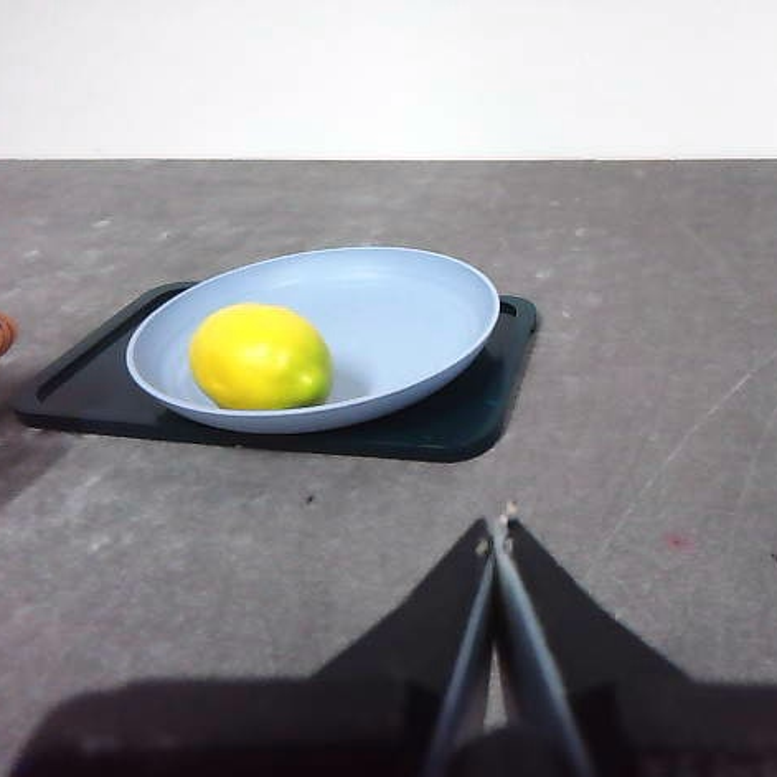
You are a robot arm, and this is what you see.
If the camera rolled a full turn around its lens axis, which side of the image would the lemon be on, right or left?
A: left
B: right
Answer: A
Of two statements, 'the lemon is left of the centre' and 'the lemon is right of the centre', which is false, the second or the first?
A: the first
B: the second
Answer: B
